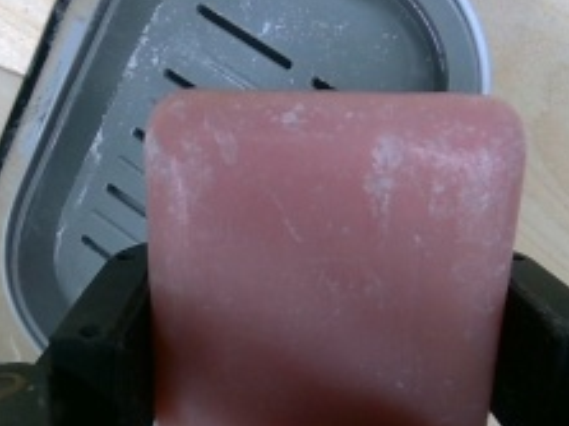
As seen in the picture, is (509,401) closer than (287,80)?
Yes

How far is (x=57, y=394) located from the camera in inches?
2.69

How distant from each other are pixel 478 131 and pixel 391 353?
0.032 m

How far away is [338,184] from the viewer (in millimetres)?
72

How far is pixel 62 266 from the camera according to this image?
14.9cm

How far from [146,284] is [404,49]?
7.4 cm

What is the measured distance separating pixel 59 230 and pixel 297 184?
97mm

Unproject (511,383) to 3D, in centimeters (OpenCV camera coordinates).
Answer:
(3.4, 2.5, 8.2)

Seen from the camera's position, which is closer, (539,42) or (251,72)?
(251,72)

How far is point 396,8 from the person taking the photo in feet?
0.387

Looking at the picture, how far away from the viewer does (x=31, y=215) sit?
5.47 inches

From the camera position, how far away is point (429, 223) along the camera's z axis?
7.2 centimetres

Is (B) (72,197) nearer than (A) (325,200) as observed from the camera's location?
No

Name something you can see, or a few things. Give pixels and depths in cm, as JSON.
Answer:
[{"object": "soap dish", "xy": [44, 197], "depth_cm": 14.0}]

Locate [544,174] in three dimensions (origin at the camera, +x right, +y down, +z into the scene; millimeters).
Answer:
(78, -11, 169)

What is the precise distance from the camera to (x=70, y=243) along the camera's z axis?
0.147 m

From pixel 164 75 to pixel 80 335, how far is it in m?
0.081

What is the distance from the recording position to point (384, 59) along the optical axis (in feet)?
0.399
